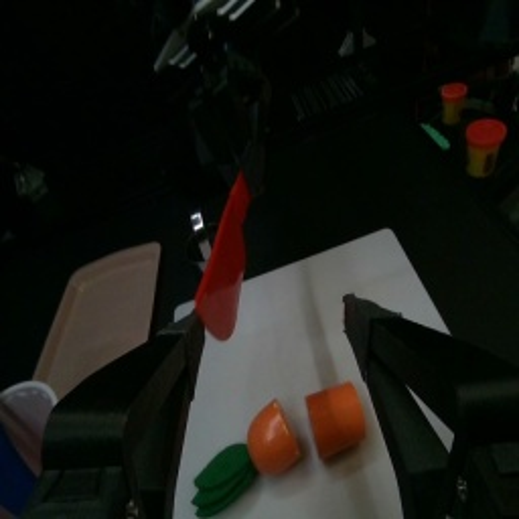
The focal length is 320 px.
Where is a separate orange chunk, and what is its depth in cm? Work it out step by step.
Position in the image: (337, 416)
Edges: (312, 429), (364, 412)
Size in pixels = sqrt((364 - 312)^2 + (429 - 412)^2) = 55 px
Physical size ≈ 4.4 cm
Depth = focal length * physical size / size in pixels = 320 * 4.4 / 55 = 25.6 cm
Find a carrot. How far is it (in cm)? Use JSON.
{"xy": [282, 432], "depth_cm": 25.5}
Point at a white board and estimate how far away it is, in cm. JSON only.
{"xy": [390, 280], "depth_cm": 36.3}
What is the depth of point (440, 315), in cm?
32.7
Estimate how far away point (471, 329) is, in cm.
31.1
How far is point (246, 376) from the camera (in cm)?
33.9
